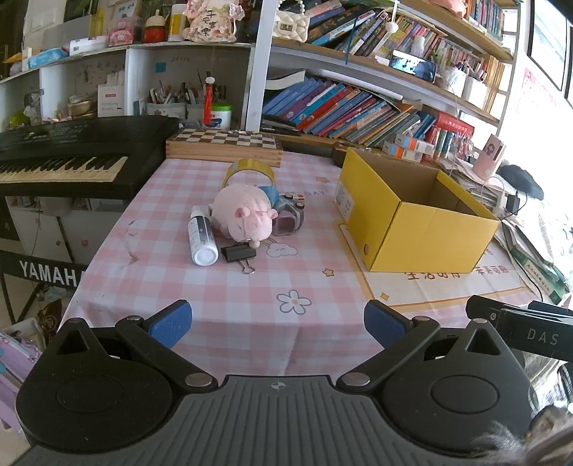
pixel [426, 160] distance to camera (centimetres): 85.9
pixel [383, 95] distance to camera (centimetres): 75.3
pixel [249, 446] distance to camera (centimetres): 3.7
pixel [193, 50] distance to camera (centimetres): 79.0
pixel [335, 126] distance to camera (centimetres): 81.4
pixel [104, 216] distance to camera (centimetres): 90.8
